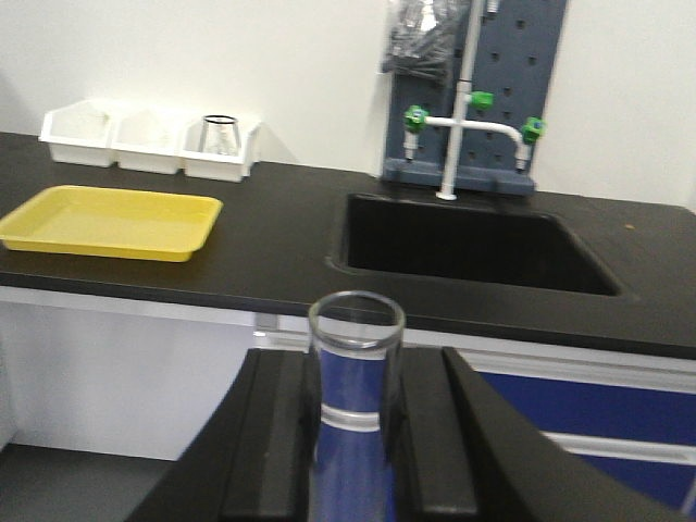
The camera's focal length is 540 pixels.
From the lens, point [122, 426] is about 1314 millimeters away.
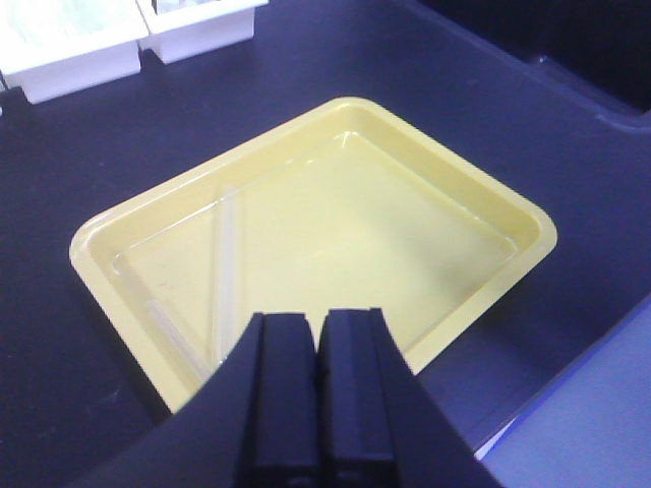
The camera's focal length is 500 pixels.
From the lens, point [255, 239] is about 432 millimeters away.
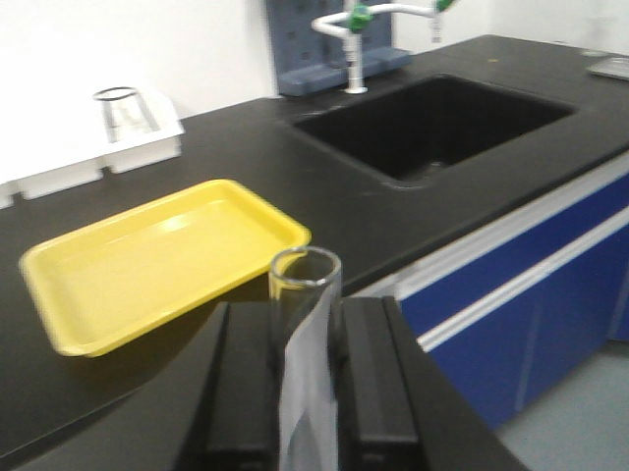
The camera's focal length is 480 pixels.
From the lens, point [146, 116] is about 1001 millimeters away.
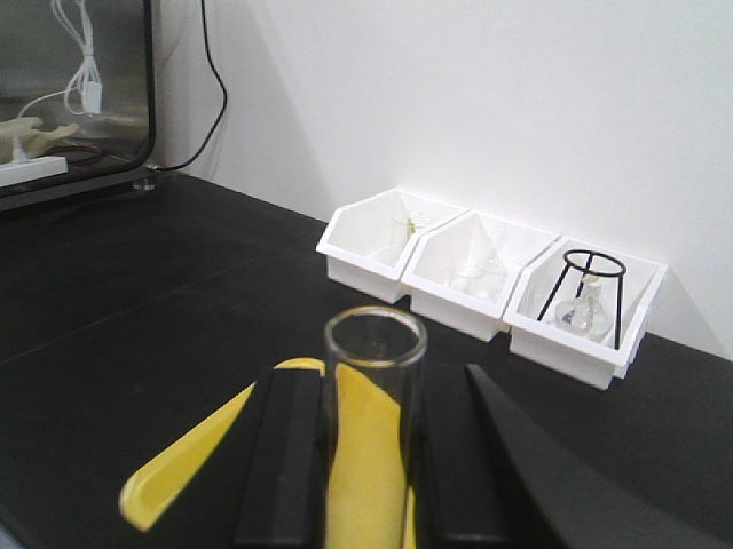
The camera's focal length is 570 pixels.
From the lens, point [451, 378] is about 110 millimeters away.
